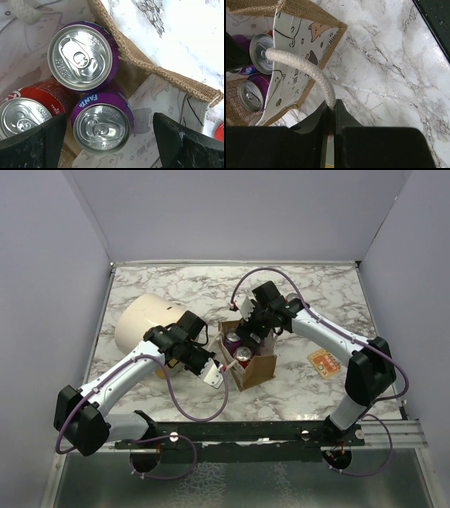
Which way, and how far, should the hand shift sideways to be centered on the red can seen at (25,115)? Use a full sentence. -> The TCP must translate sideways to align with the red can seen at (25,115), by 7.5 cm to the left.
